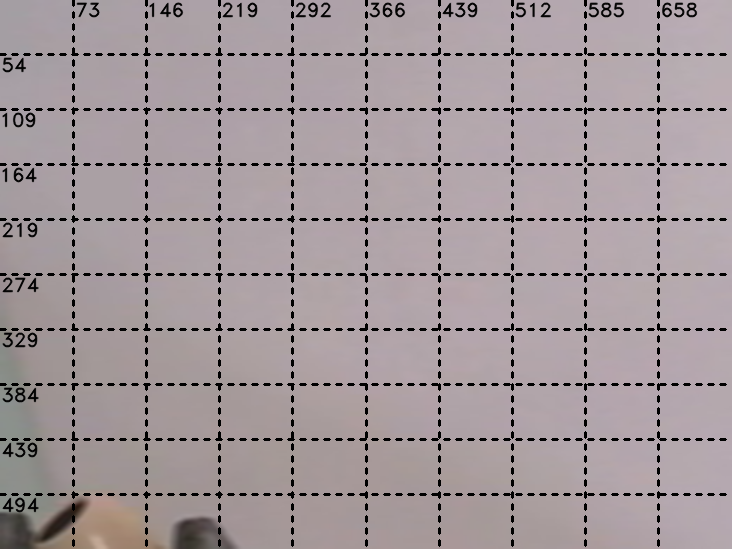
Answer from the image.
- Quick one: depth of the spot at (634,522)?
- 24.6 inches
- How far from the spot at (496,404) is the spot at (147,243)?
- 9.0 inches
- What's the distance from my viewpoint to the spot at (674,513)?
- 24.4 inches
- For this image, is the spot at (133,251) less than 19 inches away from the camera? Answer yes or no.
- no
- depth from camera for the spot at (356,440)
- 26.7 inches
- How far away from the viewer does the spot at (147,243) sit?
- 28.6 inches
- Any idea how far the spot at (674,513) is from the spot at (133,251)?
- 13.1 inches
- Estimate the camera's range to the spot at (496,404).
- 25.6 inches
